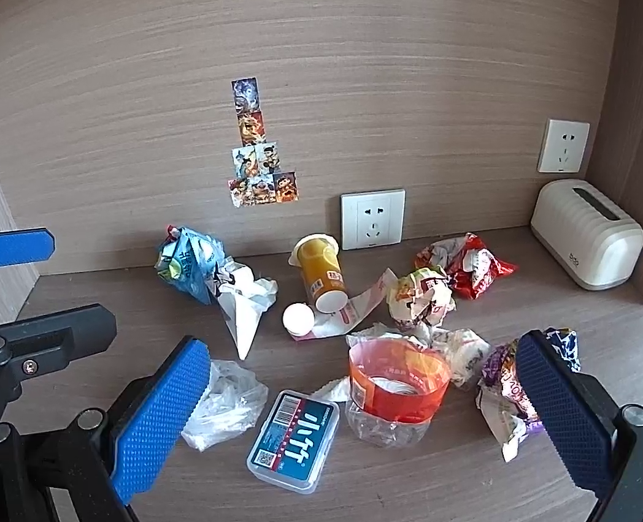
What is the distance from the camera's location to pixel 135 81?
35.9 centimetres

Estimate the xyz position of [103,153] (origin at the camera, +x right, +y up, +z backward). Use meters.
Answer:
(-0.279, 0.129, -0.406)

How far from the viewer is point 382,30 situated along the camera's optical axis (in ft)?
1.165

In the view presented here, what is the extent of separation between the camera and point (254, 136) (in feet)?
1.382

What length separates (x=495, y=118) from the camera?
0.430 meters

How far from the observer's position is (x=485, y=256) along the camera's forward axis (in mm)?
408

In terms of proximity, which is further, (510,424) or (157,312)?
(157,312)

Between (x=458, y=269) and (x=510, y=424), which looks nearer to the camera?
(x=510, y=424)

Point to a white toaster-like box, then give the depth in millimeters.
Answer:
[587,234], 398 millimeters

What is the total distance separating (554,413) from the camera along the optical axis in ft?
0.259

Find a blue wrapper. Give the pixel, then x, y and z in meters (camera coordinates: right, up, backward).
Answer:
(188, 262), at (-0.159, -0.003, -0.432)

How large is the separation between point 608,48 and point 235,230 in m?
0.608

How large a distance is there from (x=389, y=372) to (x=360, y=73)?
12.51 inches

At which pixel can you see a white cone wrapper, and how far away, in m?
(243, 308), 0.390 m

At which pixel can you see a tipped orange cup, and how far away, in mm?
[321,272], 424 mm

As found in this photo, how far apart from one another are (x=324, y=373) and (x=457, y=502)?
0.595ft

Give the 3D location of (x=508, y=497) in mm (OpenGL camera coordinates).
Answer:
(150, -204, -242)

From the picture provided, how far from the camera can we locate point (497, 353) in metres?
0.311

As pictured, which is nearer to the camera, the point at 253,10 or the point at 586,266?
the point at 253,10

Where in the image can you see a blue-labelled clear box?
(294, 441)

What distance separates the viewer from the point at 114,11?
302 mm

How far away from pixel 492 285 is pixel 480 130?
0.673 feet

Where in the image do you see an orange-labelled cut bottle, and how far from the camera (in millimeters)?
(397, 388), 244 millimeters
